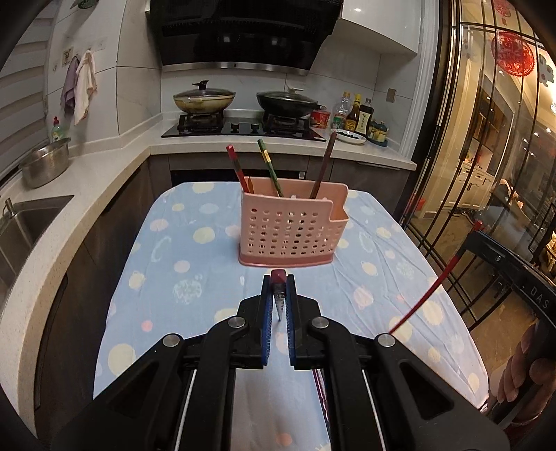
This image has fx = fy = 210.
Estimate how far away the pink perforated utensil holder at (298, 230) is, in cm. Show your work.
Real span ≈ 15.7 cm
Opposite edges: (291, 267), (296, 179)
Span in the image = √((296 - 291)² + (267 - 179)²) = 88 px
Distance = focal length × real span / span in the image = 210 × 15.7 / 88 = 37.5 cm
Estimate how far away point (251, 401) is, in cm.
19.6
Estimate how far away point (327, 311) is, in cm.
32.0
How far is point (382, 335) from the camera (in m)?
0.066
